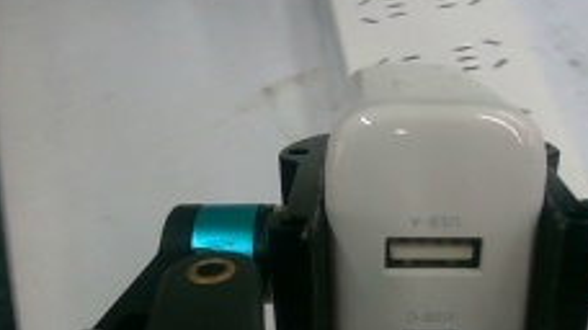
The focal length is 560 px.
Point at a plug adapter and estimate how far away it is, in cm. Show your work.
Pixel: (434, 168)
Edge pixels: (331, 244), (532, 244)
Span in the image = 532 - 331 = 201 px
True span ≈ 3.3 cm
Distance from the camera = focal length * true span / span in the image = 560 * 3.3 / 201 = 9.2 cm
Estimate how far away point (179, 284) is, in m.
0.075
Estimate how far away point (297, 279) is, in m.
0.086
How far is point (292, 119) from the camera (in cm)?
28.4
